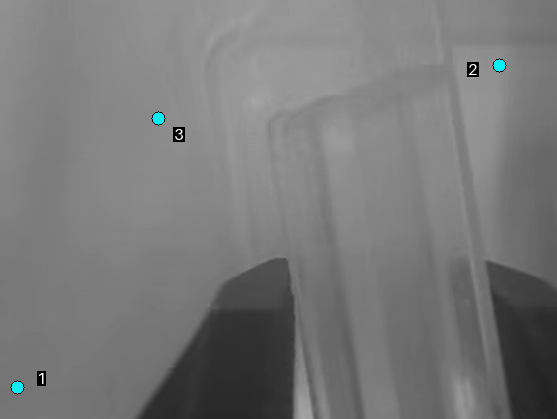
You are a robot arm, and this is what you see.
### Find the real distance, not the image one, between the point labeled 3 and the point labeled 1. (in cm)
approximately 4.4 cm

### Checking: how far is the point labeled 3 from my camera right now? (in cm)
approximately 11.6 cm

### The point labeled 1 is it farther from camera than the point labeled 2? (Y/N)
N

